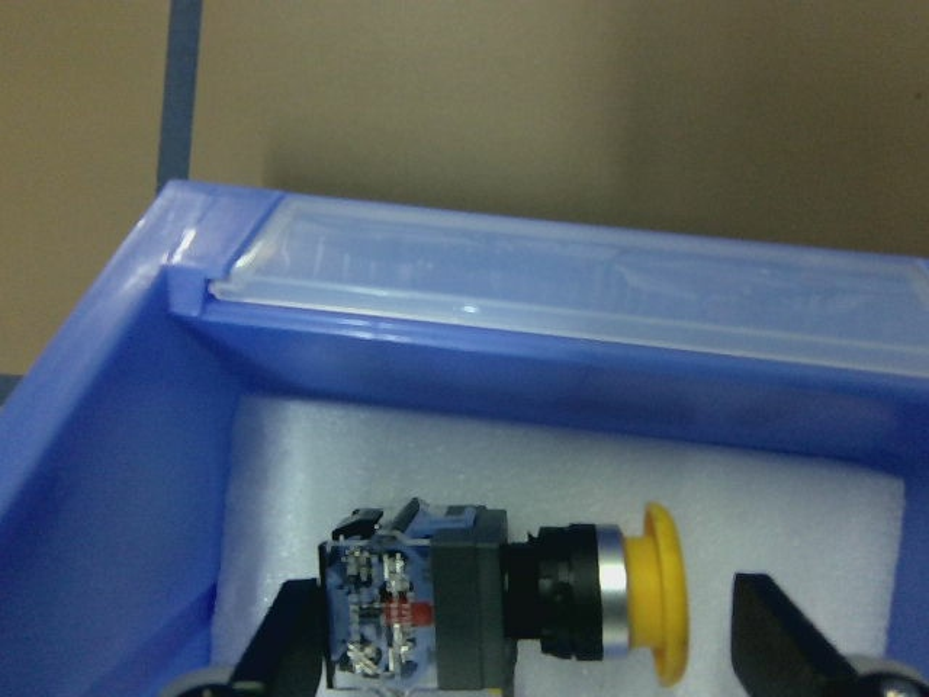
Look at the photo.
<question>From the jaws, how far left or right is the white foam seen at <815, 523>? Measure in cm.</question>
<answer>Right 7.7 cm</answer>
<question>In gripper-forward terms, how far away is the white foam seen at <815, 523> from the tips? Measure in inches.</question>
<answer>0.6 in</answer>
